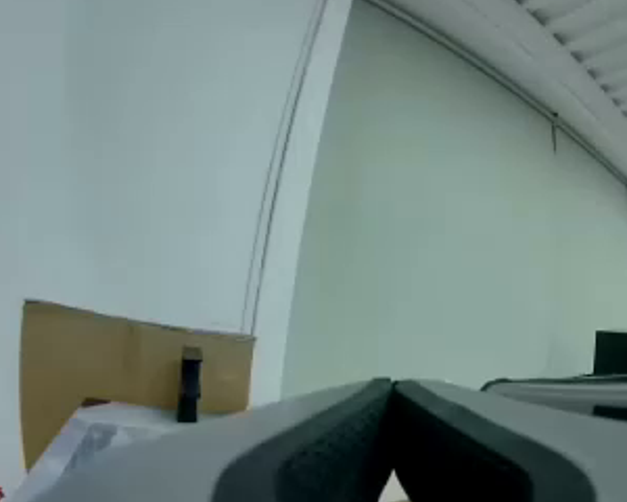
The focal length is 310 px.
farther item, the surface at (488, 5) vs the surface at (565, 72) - the surface at (565, 72)
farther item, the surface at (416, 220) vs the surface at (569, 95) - the surface at (569, 95)
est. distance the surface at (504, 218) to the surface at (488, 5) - 1.3 m
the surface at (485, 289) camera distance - 1.5 m
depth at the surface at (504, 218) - 1.6 m
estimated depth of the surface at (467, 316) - 1.4 m
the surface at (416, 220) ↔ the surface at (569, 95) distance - 1.8 m
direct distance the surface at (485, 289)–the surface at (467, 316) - 0.2 m
